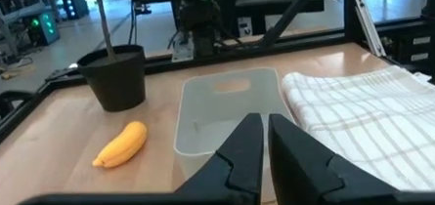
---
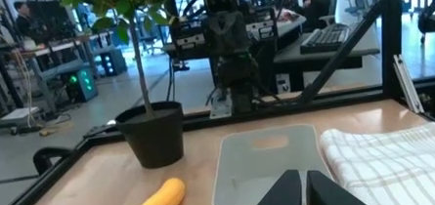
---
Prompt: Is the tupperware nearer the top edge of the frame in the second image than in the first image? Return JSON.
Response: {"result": "no"}

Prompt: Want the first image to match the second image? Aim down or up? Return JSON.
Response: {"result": "up"}

